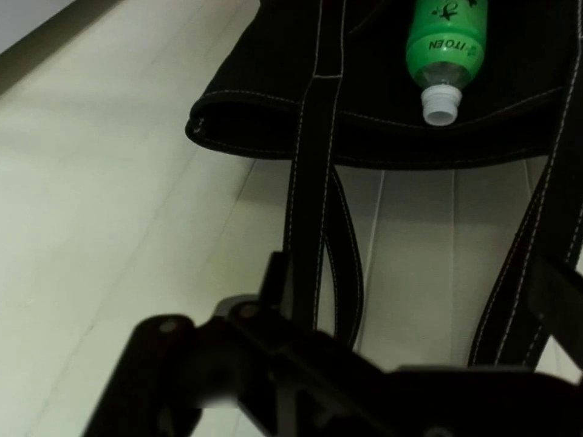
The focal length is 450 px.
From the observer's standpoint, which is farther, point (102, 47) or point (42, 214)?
point (102, 47)

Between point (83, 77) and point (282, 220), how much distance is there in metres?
0.458

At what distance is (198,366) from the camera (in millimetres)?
112

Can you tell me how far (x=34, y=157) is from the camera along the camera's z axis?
0.611 m

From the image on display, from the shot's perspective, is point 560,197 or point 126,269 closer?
point 560,197

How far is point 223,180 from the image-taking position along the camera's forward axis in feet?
1.804

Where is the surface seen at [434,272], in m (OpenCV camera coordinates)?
(0.139, 0.053, 0.422)

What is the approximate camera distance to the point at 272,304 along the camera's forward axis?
12.5cm

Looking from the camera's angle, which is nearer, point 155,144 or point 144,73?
point 155,144

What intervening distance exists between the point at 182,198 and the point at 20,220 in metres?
0.185

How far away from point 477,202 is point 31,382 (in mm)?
462

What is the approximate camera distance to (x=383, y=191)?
1.639 ft

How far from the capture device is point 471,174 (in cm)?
50.2

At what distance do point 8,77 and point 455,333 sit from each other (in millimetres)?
775

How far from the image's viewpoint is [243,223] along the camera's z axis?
50.0cm

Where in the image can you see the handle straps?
[310,200]

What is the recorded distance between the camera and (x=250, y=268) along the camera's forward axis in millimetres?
458

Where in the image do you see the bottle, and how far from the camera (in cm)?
(449, 42), 33.9 cm

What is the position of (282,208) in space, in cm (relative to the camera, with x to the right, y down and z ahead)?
(-0.9, -1.1, 51.0)
